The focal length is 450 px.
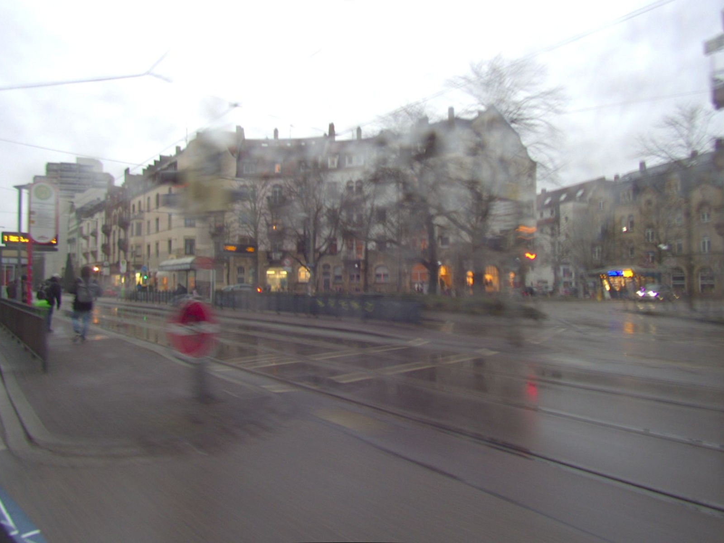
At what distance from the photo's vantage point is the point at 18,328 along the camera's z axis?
9.85 meters

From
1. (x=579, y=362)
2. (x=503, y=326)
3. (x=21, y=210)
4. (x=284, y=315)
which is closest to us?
(x=579, y=362)

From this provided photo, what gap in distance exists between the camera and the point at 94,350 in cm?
1032

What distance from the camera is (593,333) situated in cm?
1524

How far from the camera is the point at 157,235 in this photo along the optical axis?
63503 millimetres

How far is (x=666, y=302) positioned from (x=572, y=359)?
21.0 metres

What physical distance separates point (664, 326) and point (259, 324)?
20.9 meters

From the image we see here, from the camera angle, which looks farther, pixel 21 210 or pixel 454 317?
pixel 454 317

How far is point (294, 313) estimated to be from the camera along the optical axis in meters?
19.1

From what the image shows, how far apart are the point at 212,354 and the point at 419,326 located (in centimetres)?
1540

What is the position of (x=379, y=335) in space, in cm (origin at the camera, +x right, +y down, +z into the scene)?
(53, 182, 1331)

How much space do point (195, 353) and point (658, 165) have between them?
27243 millimetres

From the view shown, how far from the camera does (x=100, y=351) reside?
1003cm

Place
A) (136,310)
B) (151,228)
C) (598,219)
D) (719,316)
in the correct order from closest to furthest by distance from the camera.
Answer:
1. (719,316)
2. (136,310)
3. (151,228)
4. (598,219)

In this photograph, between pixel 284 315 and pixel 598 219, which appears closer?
pixel 284 315

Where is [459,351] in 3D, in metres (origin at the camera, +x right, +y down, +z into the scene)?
(2.25, 1.80, 10.48)

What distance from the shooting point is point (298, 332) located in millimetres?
15511

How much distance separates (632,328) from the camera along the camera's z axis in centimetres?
2480

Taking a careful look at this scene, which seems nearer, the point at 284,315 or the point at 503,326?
the point at 503,326

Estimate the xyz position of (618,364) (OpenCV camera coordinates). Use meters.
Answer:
(4.86, 1.71, 8.68)

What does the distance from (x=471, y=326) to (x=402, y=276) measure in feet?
108

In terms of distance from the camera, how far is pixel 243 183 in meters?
58.5

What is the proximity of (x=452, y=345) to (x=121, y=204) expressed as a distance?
3189 inches
